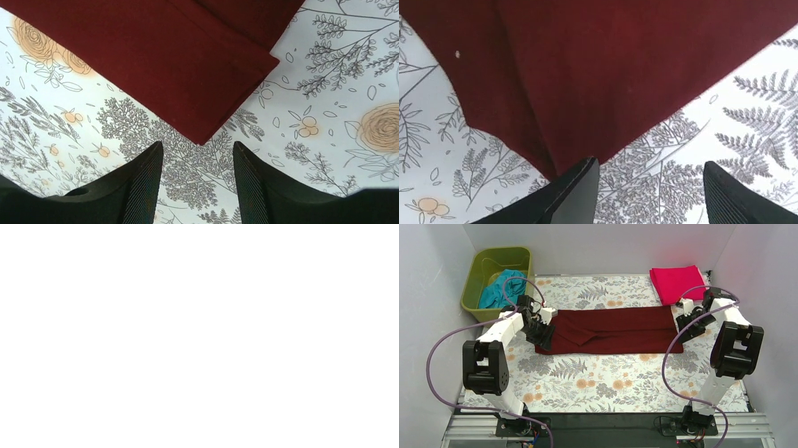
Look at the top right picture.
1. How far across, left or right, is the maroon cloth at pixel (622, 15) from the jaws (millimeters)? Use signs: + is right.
-12
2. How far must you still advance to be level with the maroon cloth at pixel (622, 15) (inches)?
2.5
